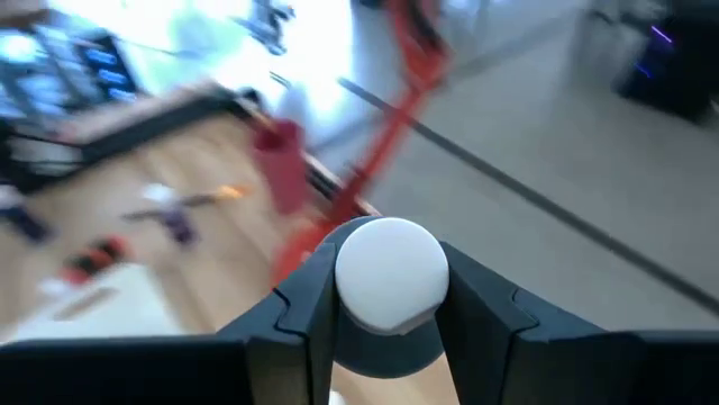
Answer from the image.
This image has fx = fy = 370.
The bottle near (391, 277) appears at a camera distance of 84 mm.
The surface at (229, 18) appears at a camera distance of 3274 mm.
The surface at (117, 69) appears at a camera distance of 2084 mm.
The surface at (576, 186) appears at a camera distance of 1715 mm.
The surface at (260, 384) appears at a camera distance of 40 mm.
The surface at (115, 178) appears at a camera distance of 622 mm.
